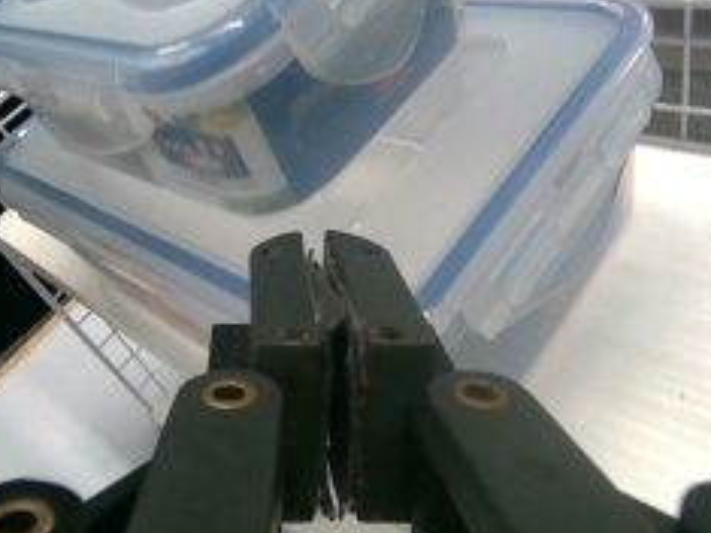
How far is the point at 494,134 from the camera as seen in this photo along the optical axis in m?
0.16

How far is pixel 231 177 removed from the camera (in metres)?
0.16

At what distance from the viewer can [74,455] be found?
1.538 ft

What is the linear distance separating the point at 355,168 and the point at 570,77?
55mm

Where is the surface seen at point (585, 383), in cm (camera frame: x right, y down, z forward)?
(5.8, 3.0, 18.1)

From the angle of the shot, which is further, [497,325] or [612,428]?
[612,428]

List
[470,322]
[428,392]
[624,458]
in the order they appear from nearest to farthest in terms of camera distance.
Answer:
1. [428,392]
2. [470,322]
3. [624,458]

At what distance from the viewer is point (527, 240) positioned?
14.1 centimetres

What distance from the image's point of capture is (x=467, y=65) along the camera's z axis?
0.18m

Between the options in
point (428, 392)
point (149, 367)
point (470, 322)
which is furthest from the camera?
point (149, 367)

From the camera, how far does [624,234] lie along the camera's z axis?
0.21 meters

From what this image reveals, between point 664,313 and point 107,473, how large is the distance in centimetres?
39.1

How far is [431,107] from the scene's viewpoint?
17.0 centimetres

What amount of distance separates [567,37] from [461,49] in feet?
0.09

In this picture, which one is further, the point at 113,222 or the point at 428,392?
the point at 113,222

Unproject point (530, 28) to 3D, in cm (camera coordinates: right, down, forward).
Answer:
(4.5, -6.3, 18.0)

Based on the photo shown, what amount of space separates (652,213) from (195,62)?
15.0 cm

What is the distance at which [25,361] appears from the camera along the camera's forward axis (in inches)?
21.71

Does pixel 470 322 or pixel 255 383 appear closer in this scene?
pixel 255 383

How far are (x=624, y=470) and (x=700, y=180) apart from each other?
98 mm

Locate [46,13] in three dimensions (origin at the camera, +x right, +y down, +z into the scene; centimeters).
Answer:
(-7.8, -6.4, 15.6)

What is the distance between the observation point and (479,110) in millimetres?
164

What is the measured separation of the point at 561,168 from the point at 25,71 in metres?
0.13
